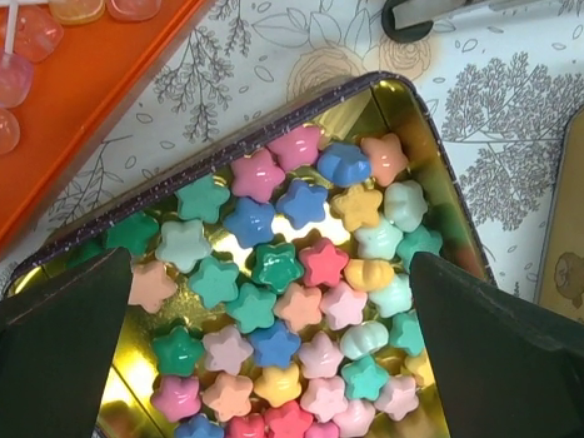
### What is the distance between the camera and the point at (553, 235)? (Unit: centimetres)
26.6cm.

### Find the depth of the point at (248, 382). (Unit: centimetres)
23.6cm.

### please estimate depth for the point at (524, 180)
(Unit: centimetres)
26.0cm.

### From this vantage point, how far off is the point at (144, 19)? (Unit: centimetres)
19.6cm.

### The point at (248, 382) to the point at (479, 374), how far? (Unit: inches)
6.0in.

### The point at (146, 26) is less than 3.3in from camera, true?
No.

